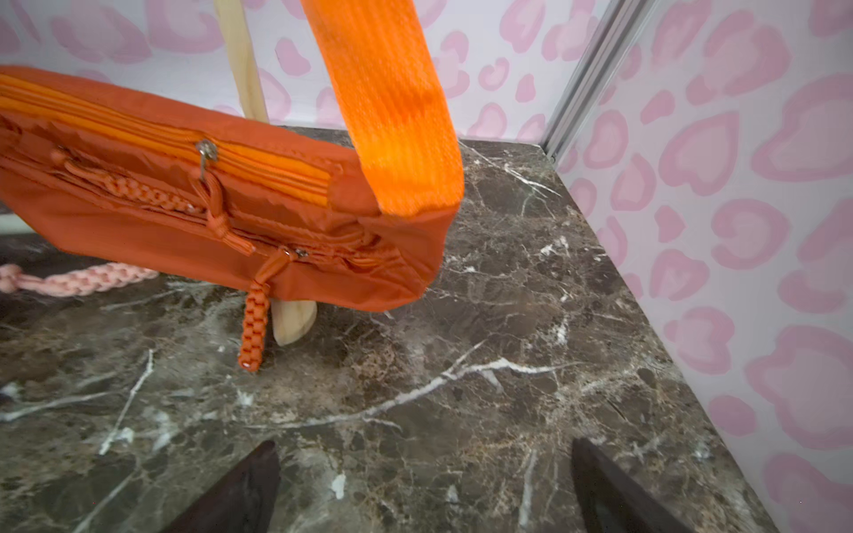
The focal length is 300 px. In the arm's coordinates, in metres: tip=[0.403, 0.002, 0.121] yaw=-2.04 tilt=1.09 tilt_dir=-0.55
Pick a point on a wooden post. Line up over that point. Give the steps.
Wooden post: at (294, 315)
Spot straight below the gripper: (401, 468)
Gap right in the image ≈ -0.082 m
Gap up in the image ≈ 0.083 m
Image right, in the arm's axes = (cos(yaw), sin(yaw)) = (cos(-2.04), sin(-2.04)) = (-0.452, -0.892)
Image up, in the arm's axes = (-sin(yaw), cos(yaw)) = (0.892, -0.452)
Move = gap right × image right + gap up × image up = -0.082 × (-0.452, -0.892) + 0.083 × (0.892, -0.452) = (0.111, 0.036) m
New position = tip + move = (0.403, 0.002) + (0.111, 0.036) = (0.514, 0.038) m
Length of the move = √(0.111² + 0.036²) = 0.117 m
Lined up before moving (within 0.02 m)? 0.117 ≥ 0.02, so no
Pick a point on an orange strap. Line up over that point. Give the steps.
Orange strap: at (392, 102)
Spot straight below the gripper: (401, 468)
Gap right in the image ≈ -0.025 m
Gap up in the image ≈ 0.083 m
Image right, in the arm's axes = (cos(yaw), sin(yaw)) = (cos(-2.04), sin(-2.04)) = (-0.452, -0.892)
Image up, in the arm's axes = (-sin(yaw), cos(yaw)) = (0.892, -0.452)
Move = gap right × image right + gap up × image up = -0.025 × (-0.452, -0.892) + 0.083 × (0.892, -0.452) = (0.085, -0.015) m
New position = tip + move = (0.403, 0.002) + (0.085, -0.015) = (0.488, -0.013) m
Length of the move = √(0.085² + (-0.015)²) = 0.086 m
Lined up before moving (within 0.02 m)? 0.086 ≥ 0.02, so no
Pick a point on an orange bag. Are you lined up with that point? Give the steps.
Orange bag: at (152, 182)
Spot straight below the gripper: (401, 468)
Gap right in the image ≈ -0.168 m
Gap up in the image ≈ 0.130 m
Image right, in the arm's axes = (cos(yaw), sin(yaw)) = (cos(-2.04), sin(-2.04)) = (-0.452, -0.892)
Image up, in the arm's axes = (-sin(yaw), cos(yaw)) = (0.892, -0.452)
Move = gap right × image right + gap up × image up = -0.168 × (-0.452, -0.892) + 0.130 × (0.892, -0.452) = (0.192, 0.091) m
New position = tip + move = (0.403, 0.002) + (0.192, 0.091) = (0.595, 0.093) m
Length of the move = √(0.192² + 0.091²) = 0.212 m
Lined up (within 0.02 m)? 0.212 ≥ 0.02, so no
